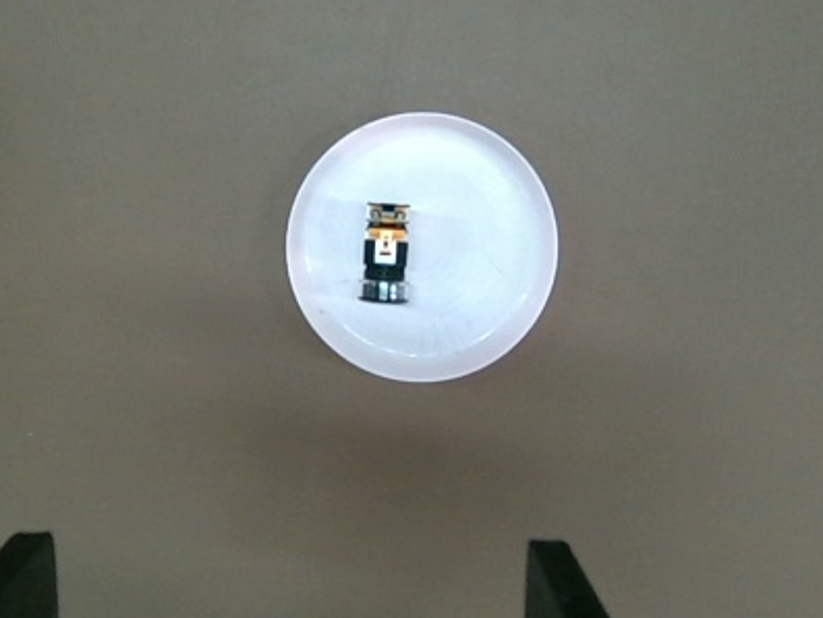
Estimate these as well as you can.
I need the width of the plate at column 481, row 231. 183 mm
